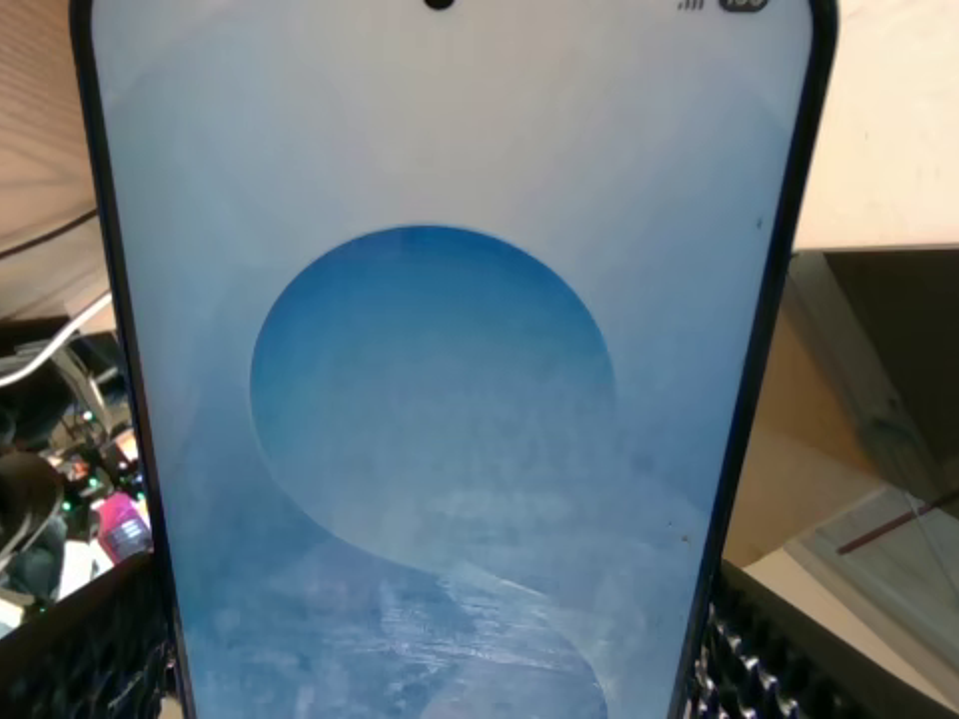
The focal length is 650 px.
In the gripper frame, what is the left/right and up/down move toward the phone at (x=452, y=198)?
Right by 0.1 in; up by 2.3 in.
Depth to the phone, please.
2.6 in.
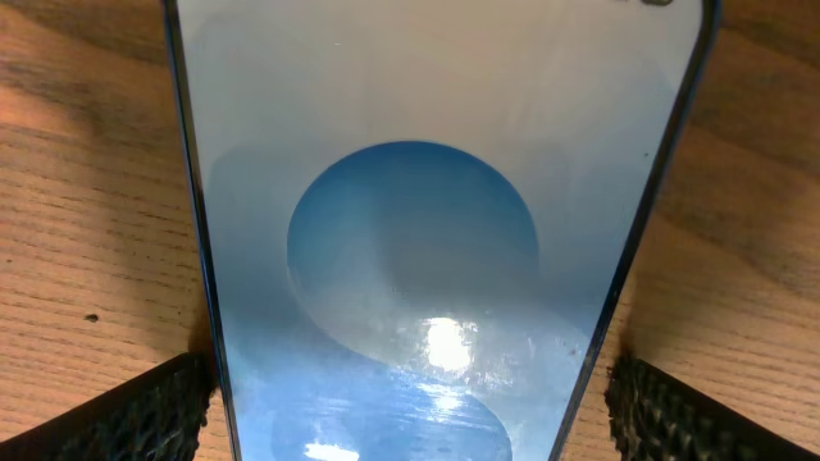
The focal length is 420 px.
In the gripper frame, what is the left/right and up/down move toward the phone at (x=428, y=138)?
Right by 0.1 in; up by 2.2 in.
Depth to the phone, please.
2.6 in.
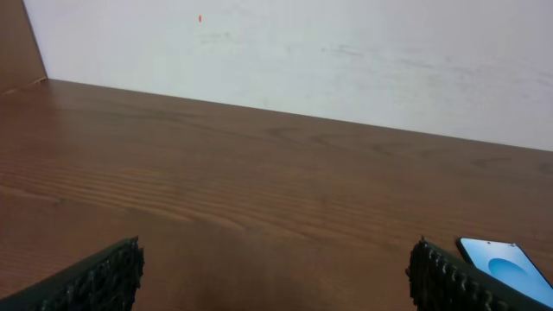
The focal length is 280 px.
In the gripper frame, what is the left/right and up/down move toward the phone?
Right by 9.9 in; down by 6.8 in.
Depth to the phone, please.
12.6 in.
